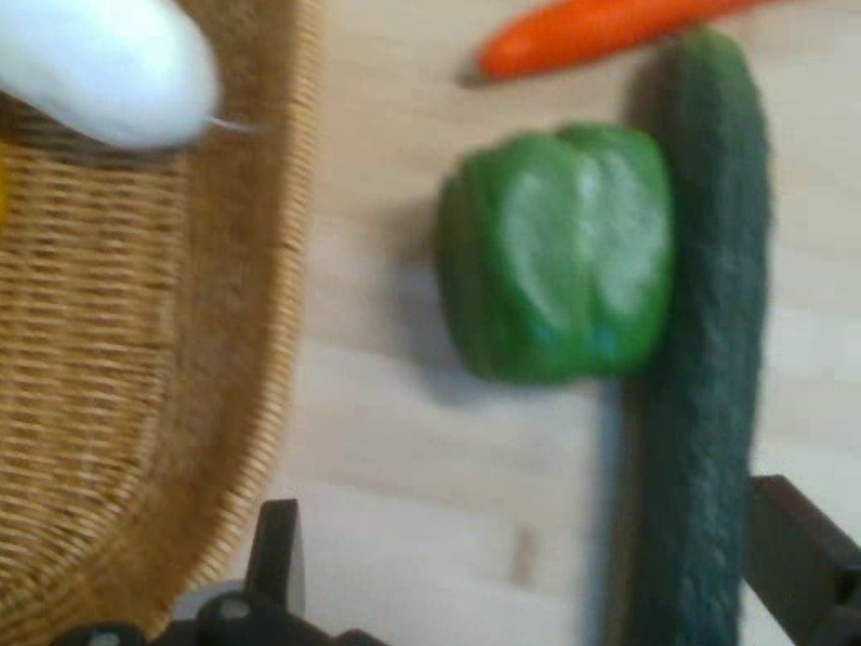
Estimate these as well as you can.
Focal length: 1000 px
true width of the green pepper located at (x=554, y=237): 3 inches
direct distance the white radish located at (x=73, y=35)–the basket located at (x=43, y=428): 5 inches
